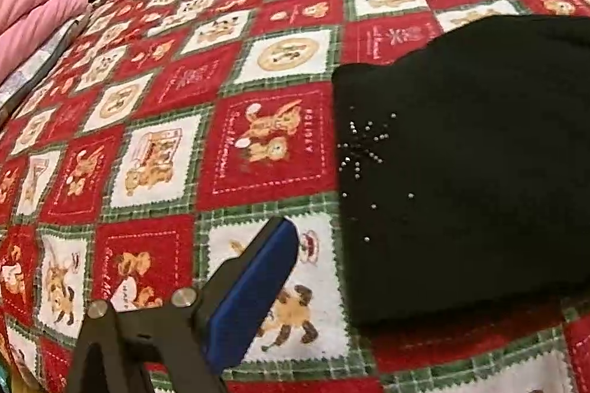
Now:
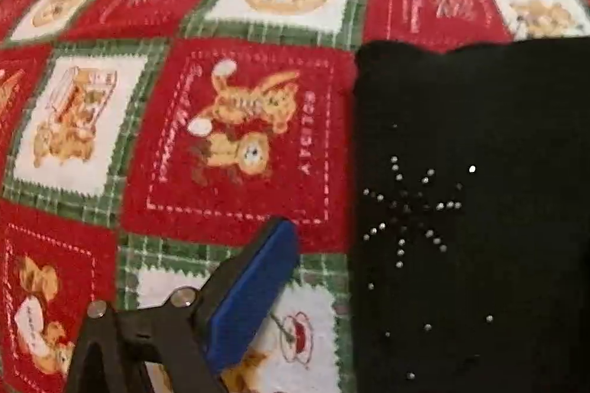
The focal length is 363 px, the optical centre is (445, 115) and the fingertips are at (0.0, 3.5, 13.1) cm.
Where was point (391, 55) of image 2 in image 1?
[348, 71]
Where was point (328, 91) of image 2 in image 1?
[320, 106]
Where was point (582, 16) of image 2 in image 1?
[511, 11]
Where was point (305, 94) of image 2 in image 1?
[306, 110]
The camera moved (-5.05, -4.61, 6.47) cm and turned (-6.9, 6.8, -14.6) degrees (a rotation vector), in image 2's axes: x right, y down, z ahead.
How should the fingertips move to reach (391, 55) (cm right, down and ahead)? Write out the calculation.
In image 1: (348, 71)
Lens distortion: small
Corrected for the turn = (348, 71) rotated by (6.9, -6.8, 14.6) degrees = (318, -7)
Shift in x = 318 - 391 = -73 px
Pixels from centre = 318 - 445 = -127 px
Depth = (focal length · move right - pixels from centre · move ahead) / shift = (363 · (-5.05) - (-127) · 6.47) / (-73) = (-1833.15 - (-821.69)) / (-73) = -1011.46 / (-73) = 13.9 cm
Right of the camera = (x - centre x) · depth / focal length = (391 - 445) · 13.9 / 363 = -2.1 cm
Down from the camera = (y - centre y) · depth / focal length = (55 - 115) · 13.9 / 363 = -2.3 cm
Offset = (right, down, depth) - fingertips = (-2.1, -2.3, 13.9) - (0.0, 3.5, 13.1) = (-2.1, -5.8, 0.8) cm
Between the fingers? no
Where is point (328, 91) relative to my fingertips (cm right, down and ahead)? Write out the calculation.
In image 1: (320, 106)
Lens distortion: small
Corrected for the turn = (320, 106) rotated by (6.9, -6.8, 14.6) degrees = (280, 22)
Shift in y = 22 - 91 = -69 px
Pixels from centre = 22 - 115 = -93 px
Depth = (focal length · move down - pixels from centre · move ahead) / shift = (363 · (-4.61) - (-93) · 6.47) / (-69) = (-1673.43 - (-601.71)) / (-69) = -1071.72 / (-69) = 15.5 cm
Right of the camera ≈ -5.2 cm
Down from the camera ≈ -1.1 cm
Offset = (right, down, depth) - fingertips = (-5.2, -1.1, 15.5) - (0.0, 3.5, 13.1) = (-5.2, -4.6, 2.4) cm
Between the fingers? no
